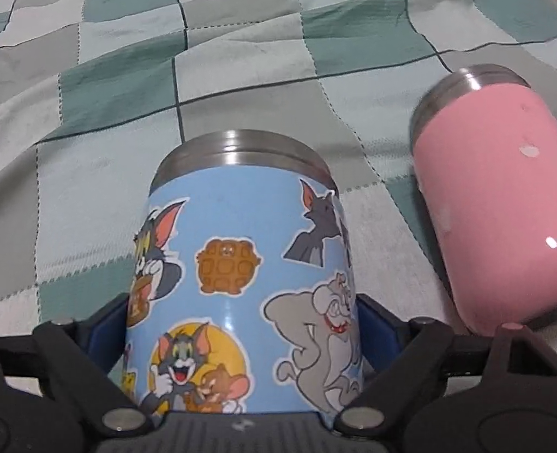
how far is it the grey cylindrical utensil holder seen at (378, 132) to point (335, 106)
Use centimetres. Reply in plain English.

I don't see a grey cylindrical utensil holder.

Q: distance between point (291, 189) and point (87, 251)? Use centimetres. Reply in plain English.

Measured in 3D, the distance from point (291, 189) to point (87, 251) is 14.0 centimetres.

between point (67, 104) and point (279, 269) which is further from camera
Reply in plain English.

Between point (67, 104) and point (279, 269), the greater distance from the camera belongs to point (67, 104).

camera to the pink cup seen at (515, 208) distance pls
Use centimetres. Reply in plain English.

The pink cup seen at (515, 208) lies at roughly 14.0 centimetres from the camera.

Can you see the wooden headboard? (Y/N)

N

